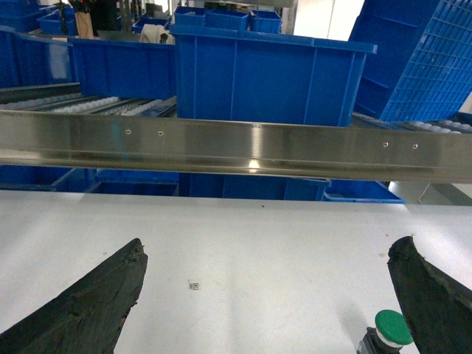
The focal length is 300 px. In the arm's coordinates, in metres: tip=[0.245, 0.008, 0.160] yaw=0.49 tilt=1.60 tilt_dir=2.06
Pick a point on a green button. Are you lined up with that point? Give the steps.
Green button: at (392, 327)
Where the gripper would land, going straight down: below the picture
Gap right in the picture ≈ 0.156 m
Gap up in the picture ≈ 0.113 m
Picture right, in the arm's axes = (cos(yaw), sin(yaw)) = (cos(0.49), sin(0.49)) = (0.882, 0.471)
Picture up, in the arm's axes = (-sin(yaw), cos(yaw)) = (-0.471, 0.882)
Move = gap right × picture right + gap up × picture up = 0.156 × (0.882, 0.471) + 0.113 × (-0.471, 0.882) = (0.084, 0.173) m
Goal = tip + move = (0.245, 0.008) + (0.084, 0.173) = (0.329, 0.181) m
Length of the move = √(0.084² + 0.173²) = 0.192 m
Lined up (within 0.02 m)? 0.192 ≥ 0.02, so no
